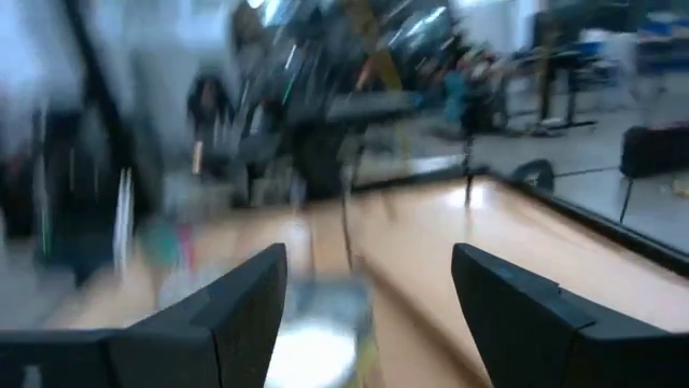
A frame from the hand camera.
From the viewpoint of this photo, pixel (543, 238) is 0.39 m away.
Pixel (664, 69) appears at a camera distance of 3.87 m.
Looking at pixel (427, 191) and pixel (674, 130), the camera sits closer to pixel (427, 191).
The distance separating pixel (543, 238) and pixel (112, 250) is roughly 0.70 m.
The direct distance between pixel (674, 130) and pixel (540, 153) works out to 1.13 m.
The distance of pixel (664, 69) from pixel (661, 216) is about 2.69 m.
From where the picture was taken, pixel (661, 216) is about 2.27 m away.
